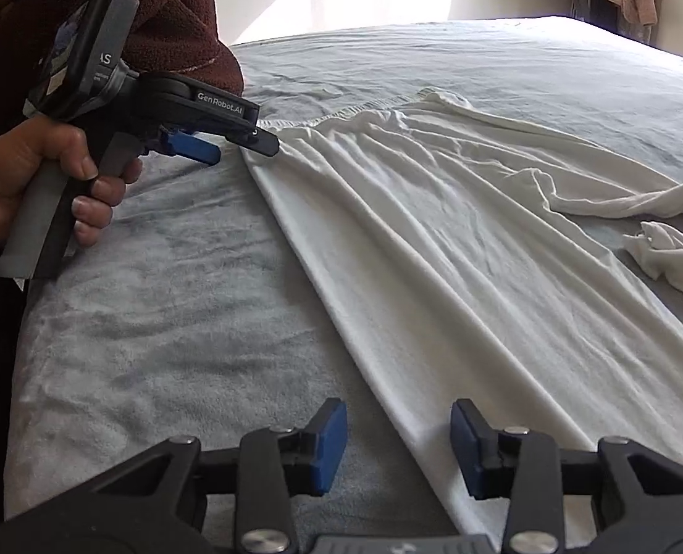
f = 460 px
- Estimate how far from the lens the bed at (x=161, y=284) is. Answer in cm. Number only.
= 25
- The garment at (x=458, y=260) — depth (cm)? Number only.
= 23
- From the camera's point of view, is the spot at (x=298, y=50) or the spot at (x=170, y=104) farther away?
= spot at (x=298, y=50)
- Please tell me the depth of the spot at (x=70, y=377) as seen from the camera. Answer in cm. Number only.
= 19
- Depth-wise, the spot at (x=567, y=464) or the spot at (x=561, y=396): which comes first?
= spot at (x=567, y=464)
